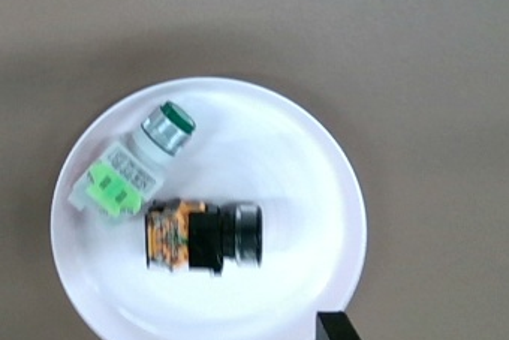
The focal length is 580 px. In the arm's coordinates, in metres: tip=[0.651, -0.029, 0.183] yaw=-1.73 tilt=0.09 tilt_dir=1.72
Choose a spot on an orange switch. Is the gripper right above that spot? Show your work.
Orange switch: at (202, 235)
Where the gripper would land: (188, 166)
Gap right in the picture ≈ 0.009 m
Gap up in the picture ≈ -0.034 m
Picture right, in the arm's axes = (cos(yaw), sin(yaw)) = (cos(-1.73), sin(-1.73)) = (-0.159, -0.987)
Picture up, in the arm's axes = (-sin(yaw), cos(yaw)) = (0.987, -0.159)
Move = gap right × picture right + gap up × picture up = 0.009 × (-0.159, -0.987) + (-0.034) × (0.987, -0.159) = (-0.035, -0.003) m
New position = tip + move = (0.651, -0.029) + (-0.035, -0.003) = (0.616, -0.032) m
Distance to move = √((-0.035)² + (-0.003)²) = 0.035 m
Lined up (within 0.02 m)? 0.035 ≥ 0.02, so no
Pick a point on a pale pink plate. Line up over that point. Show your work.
Pale pink plate: at (300, 156)
Where the gripper would land: (188, 166)
Gap right in the picture ≈ 0.066 m
Gap up in the picture ≈ 0.007 m
Picture right, in the arm's axes = (cos(yaw), sin(yaw)) = (cos(-1.73), sin(-1.73)) = (-0.159, -0.987)
Picture up, in the arm's axes = (-sin(yaw), cos(yaw)) = (0.987, -0.159)
Move = gap right × picture right + gap up × picture up = 0.066 × (-0.159, -0.987) + 0.007 × (0.987, -0.159) = (-0.004, -0.066) m
New position = tip + move = (0.651, -0.029) + (-0.004, -0.066) = (0.647, -0.095) m
Distance to move = √((-0.004)² + (-0.066)²) = 0.066 m
Lined up before moving (within 0.02 m)? 0.066 ≥ 0.02, so no
